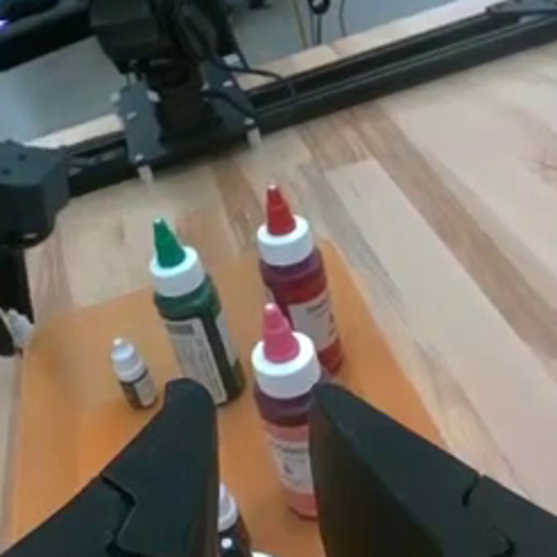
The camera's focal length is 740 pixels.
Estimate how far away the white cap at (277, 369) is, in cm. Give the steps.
True span ≈ 2.5 cm
Edge pixels: (257, 374), (316, 360)
Span in the image = √((316 - 257)² + (374 - 360)²) = 61 px
Depth = focal length × true span / span in the image = 740 × 2.5 / 61 = 30.3 cm
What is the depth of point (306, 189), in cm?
60.6
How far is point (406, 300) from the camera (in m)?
0.463
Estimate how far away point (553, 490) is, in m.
0.333
